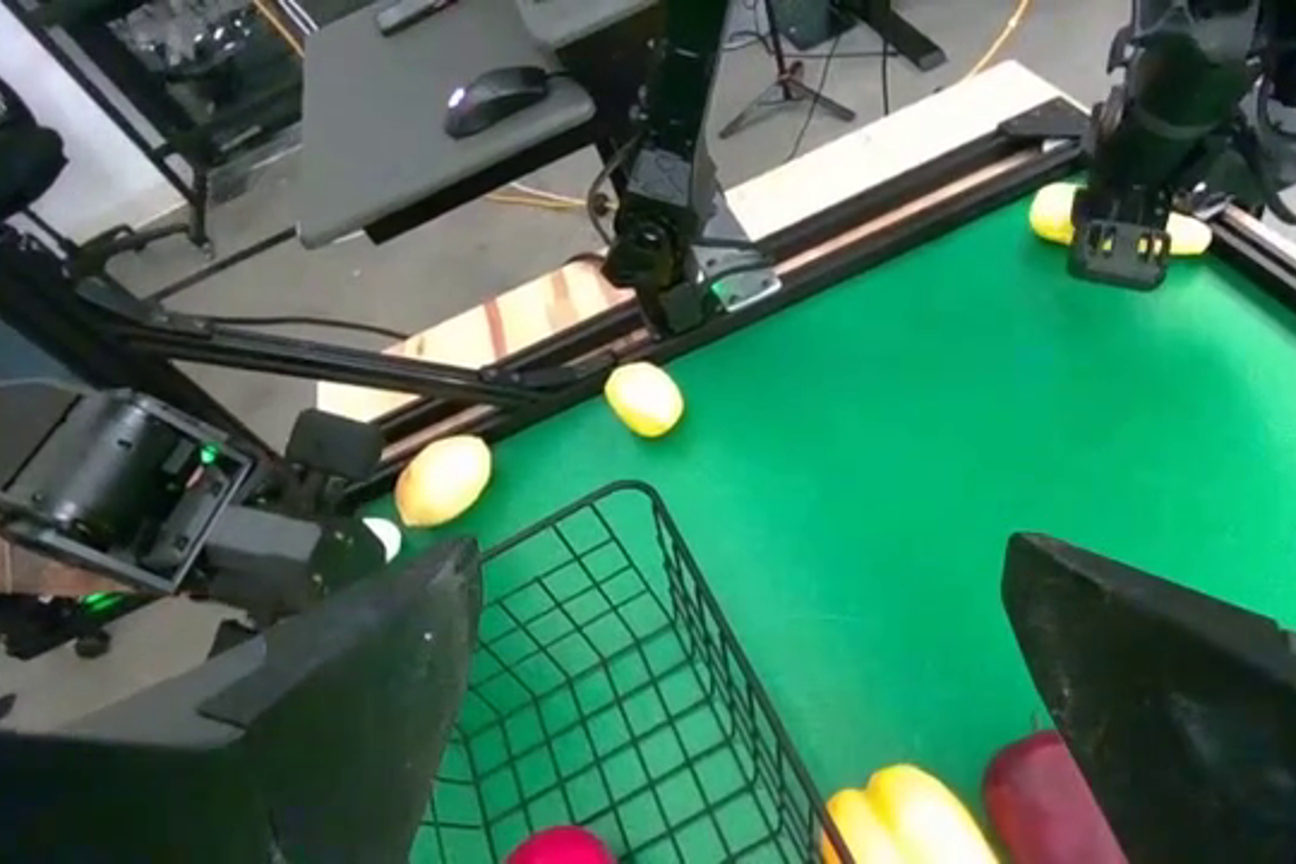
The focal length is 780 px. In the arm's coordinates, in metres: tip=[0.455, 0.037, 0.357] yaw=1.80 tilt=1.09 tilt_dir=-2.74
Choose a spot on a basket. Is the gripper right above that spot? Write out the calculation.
Basket: at (618, 740)
Going straight down, the gripper lands: below the image
Error right in the image ≈ -0.169 m
Error up in the image ≈ 0.106 m
Image right, in the arm's axes = (cos(yaw), sin(yaw)) = (cos(1.80), sin(1.80)) = (-0.227, 0.974)
Image up, in the arm's axes = (-sin(yaw), cos(yaw)) = (-0.974, -0.227)
Move = error right · image right + error up · image up = -0.169 · (-0.227, 0.974) + 0.106 · (-0.974, -0.227) = (-0.065, -0.189) m
New position = tip + move = (0.455, 0.037) + (-0.065, -0.189) = (0.390, -0.152) m
Length of the move = √((-0.065)² + (-0.189)²) = 0.200 m
Lined up (within 0.02 m)? 0.200 ≥ 0.02, so no
